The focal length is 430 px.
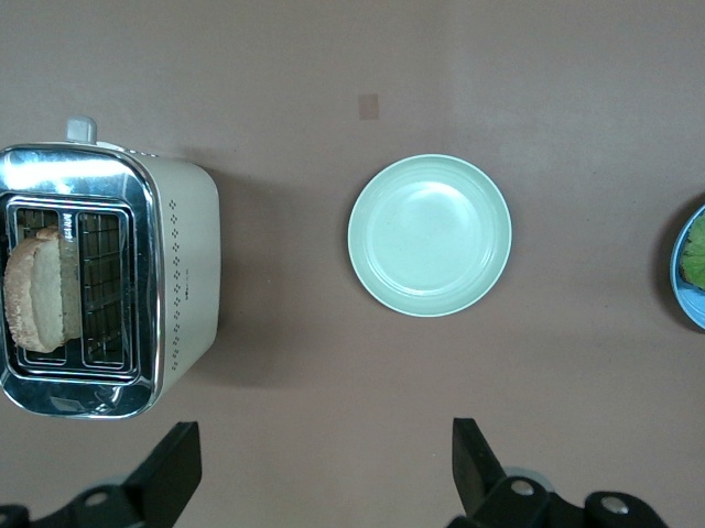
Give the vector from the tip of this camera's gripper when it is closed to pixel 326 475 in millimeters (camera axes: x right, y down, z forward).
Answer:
(-31, 232, 439)

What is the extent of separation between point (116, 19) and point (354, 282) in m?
0.423

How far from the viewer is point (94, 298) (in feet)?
1.265

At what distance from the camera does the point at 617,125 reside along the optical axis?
517mm

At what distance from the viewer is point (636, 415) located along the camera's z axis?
58.4 centimetres

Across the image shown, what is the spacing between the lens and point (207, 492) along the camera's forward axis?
0.610 metres

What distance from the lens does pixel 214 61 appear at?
506 mm

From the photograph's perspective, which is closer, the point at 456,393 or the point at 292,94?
the point at 292,94

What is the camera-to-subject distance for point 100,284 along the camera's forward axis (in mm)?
388

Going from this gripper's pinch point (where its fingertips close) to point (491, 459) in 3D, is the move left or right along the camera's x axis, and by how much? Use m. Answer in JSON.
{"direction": "right", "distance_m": 0.049}

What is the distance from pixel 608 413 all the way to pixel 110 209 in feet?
2.129

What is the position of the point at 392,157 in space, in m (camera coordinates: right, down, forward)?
(0.045, -0.137, 0.525)

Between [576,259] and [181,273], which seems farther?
[576,259]

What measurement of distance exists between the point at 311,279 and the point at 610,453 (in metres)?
0.485

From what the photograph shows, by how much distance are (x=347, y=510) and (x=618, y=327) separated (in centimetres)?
45.5

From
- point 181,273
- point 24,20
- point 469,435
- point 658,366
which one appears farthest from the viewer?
point 658,366

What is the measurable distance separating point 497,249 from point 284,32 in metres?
0.365

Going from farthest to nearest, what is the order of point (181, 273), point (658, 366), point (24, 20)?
point (658, 366) → point (24, 20) → point (181, 273)

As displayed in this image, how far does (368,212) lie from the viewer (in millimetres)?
522

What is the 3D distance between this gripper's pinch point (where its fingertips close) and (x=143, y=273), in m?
0.275

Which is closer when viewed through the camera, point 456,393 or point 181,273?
point 181,273

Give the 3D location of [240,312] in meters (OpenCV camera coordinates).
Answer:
(-0.151, 0.058, 0.561)

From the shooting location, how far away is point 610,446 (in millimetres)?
592

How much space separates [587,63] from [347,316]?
1.394 ft

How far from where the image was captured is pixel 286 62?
0.506 m

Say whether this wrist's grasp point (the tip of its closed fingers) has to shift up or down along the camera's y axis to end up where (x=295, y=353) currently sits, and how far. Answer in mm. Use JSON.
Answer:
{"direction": "down", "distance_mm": 51}

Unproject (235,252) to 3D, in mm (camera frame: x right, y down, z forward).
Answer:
(-155, -21, 547)
